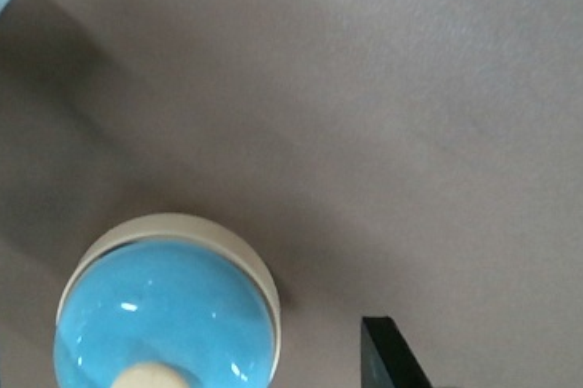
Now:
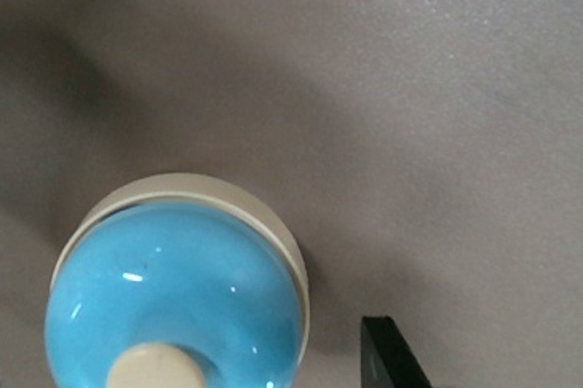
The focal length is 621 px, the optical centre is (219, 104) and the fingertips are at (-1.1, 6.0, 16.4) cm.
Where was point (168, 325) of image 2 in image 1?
[160, 347]
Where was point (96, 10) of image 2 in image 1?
[93, 72]
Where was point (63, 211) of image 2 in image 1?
[67, 246]
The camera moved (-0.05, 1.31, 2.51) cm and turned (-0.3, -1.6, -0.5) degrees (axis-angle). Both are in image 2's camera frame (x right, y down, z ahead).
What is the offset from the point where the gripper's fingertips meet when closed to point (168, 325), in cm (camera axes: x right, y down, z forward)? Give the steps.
Same point in image 1: (160, 347)
Lens distortion: small
Corrected for the turn = (160, 347) rotated by (0.3, 1.6, 0.5) degrees = (175, 342)
Parallax in y = 342 − 325 = 17 px
Pixels from centre = 342 − 104 = 238 px
Depth = (focal length × move down − pixels from centre × move ahead) / parallax = (621 × 1.31 − 238 × 2.51) / 17 = (813.51 − 597.38) / 17 = 216.13 / 17 = 12.7 cm
Right of the camera = (x − centre x) × depth / focal length = (168 − 219) × 12.7 / 621 = -1.0 cm
Down from the camera = (y − centre y) × depth / focal length = (325 − 104) × 12.7 / 621 = 4.5 cm
From the fingertips = (right, down, depth) − fingertips = (-1.0, 4.5, 12.7) − (-1.1, 6.0, 16.4) = (0.1, -1.5, -3.7) cm
Between the fingers? maybe
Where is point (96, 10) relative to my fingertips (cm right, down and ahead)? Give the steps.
Same point in image 1: (93, 72)
Lens distortion: small
Corrected for the turn = (93, 72) rotated by (0.3, 1.6, 0.5) degrees = (111, 68)
Parallax in y = 68 − 10 = 58 px
Pixels from centre = 68 − 104 = -36 px
Depth = (focal length × move down − pixels from centre × move ahead) / parallax = (621 × 1.31 − (-36) × 2.51) / 58 = (813.51 − (-90.36)) / 58 = 903.87 / 58 = 15.6 cm
Right of the camera = (x − centre x) × depth / focal length = (96 − 219) × 15.6 / 621 = -3.1 cm
Down from the camera = (y − centre y) × depth / focal length = (10 − 104) × 15.6 / 621 = -2.4 cm
From the fingertips = (right, down, depth) − fingertips = (-3.1, -2.4, 15.6) − (-1.1, 6.0, 16.4) = (-2.0, -8.4, -0.8) cm
Between the fingers? no
